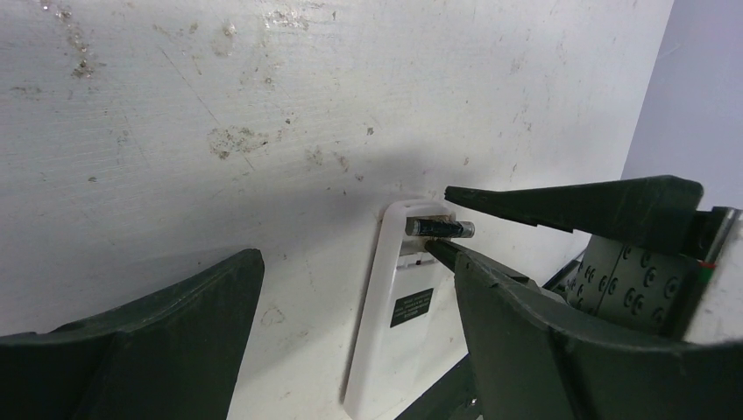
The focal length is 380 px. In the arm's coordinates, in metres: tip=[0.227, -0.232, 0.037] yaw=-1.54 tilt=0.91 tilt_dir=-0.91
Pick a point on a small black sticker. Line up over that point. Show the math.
Small black sticker: pixel (411, 305)
Spot straight below the gripper: (308, 233)
Gap right in the picture ~ 0.055 m
Gap up in the picture ~ -0.060 m
Picture right, in the arm's axes = (cos(yaw), sin(yaw)) = (cos(-1.54), sin(-1.54)) = (0.031, -1.000)
Picture up, in the arm's axes = (-sin(yaw), cos(yaw)) = (1.000, 0.031)
Move = gap right * picture right + gap up * picture up = 0.055 * (0.031, -1.000) + (-0.060) * (1.000, 0.031) = (-0.058, -0.057) m
New position = tip + move = (0.227, -0.232) + (-0.058, -0.057) = (0.169, -0.289) m
Distance to move = sqrt((-0.058)**2 + (-0.057)**2) = 0.081 m
Lined up already (within 0.02 m)? 0.081 >= 0.02, so no
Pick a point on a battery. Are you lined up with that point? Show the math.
Battery: pixel (419, 227)
Spot straight below the gripper: (308, 233)
Gap right in the picture ~ 0.056 m
Gap up in the picture ~ -0.010 m
Picture right, in the arm's axes = (cos(yaw), sin(yaw)) = (cos(-1.54), sin(-1.54)) = (0.031, -1.000)
Picture up, in the arm's axes = (-sin(yaw), cos(yaw)) = (1.000, 0.031)
Move = gap right * picture right + gap up * picture up = 0.056 * (0.031, -1.000) + (-0.010) * (1.000, 0.031) = (-0.008, -0.056) m
New position = tip + move = (0.227, -0.232) + (-0.008, -0.056) = (0.219, -0.288) m
Distance to move = sqrt((-0.008)**2 + (-0.056)**2) = 0.057 m
Lined up (within 0.02 m)? 0.057 >= 0.02, so no
